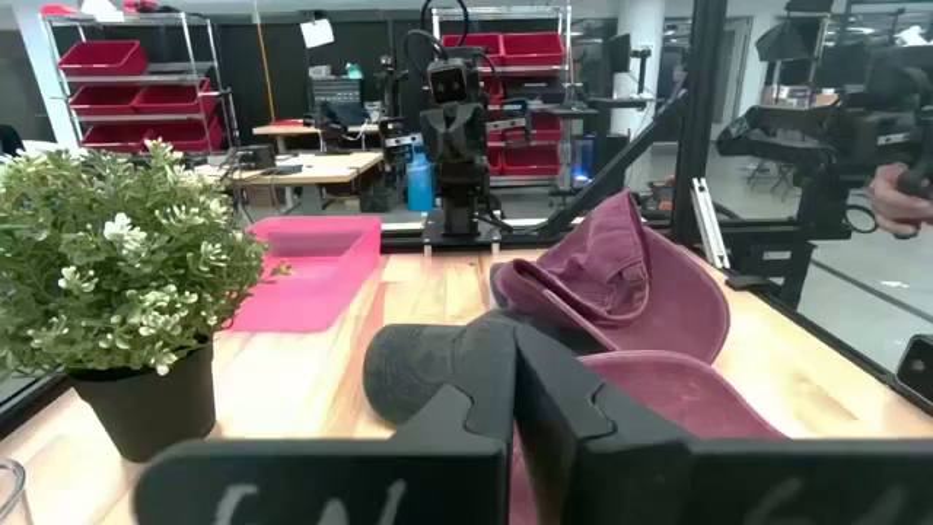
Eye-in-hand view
[request] In image terms, is the maroon hat at x=617, y=283 left of the end effector?
A: Yes
B: No
[reply] B
[request] From the fingertips, how far forward (along the gripper axis) is the maroon hat at x=617, y=283?
A: 16.6 cm
B: 32.8 cm
[reply] B
